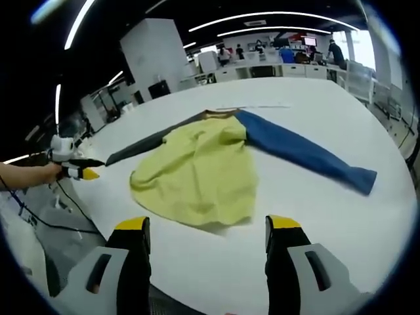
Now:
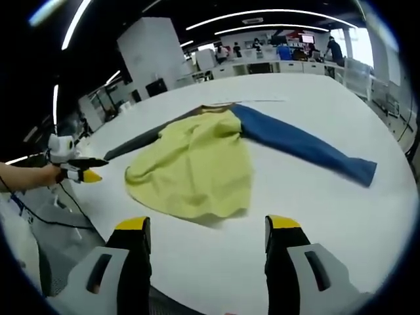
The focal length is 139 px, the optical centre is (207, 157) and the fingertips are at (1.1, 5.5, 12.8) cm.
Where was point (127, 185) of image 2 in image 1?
[132, 190]
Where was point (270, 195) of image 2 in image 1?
[274, 203]
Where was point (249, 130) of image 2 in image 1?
[253, 138]
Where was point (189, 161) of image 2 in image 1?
[194, 168]
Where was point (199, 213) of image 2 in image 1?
[205, 221]
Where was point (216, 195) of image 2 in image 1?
[221, 202]
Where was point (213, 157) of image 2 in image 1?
[218, 164]
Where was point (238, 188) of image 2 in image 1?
[242, 196]
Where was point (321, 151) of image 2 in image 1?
[324, 160]
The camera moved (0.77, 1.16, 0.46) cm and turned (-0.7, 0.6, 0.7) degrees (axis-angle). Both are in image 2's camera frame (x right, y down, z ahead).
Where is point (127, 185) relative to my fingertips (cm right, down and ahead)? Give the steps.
Same point in image 1: (132, 190)
Lens distortion: too large to triangulate
Depth by eye: about 29.2 cm
Right of the camera: about -19.2 cm
Down from the camera: about 6.6 cm
From the fingertips = (right, down, depth) - fingertips = (-19.2, 6.6, 29.2) - (1.1, 5.5, 12.8) = (-20.3, 1.1, 16.4) cm
Between the fingers? no
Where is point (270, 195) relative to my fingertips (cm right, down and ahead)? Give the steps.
Same point in image 1: (274, 203)
Lens distortion: too large to triangulate
Depth by eye: about 18.5 cm
Right of the camera: about 9.3 cm
Down from the camera: about 5.5 cm
From the fingertips = (right, down, depth) - fingertips = (9.3, 5.5, 18.5) - (1.1, 5.5, 12.8) = (8.2, 0.0, 5.7) cm
Between the fingers? no
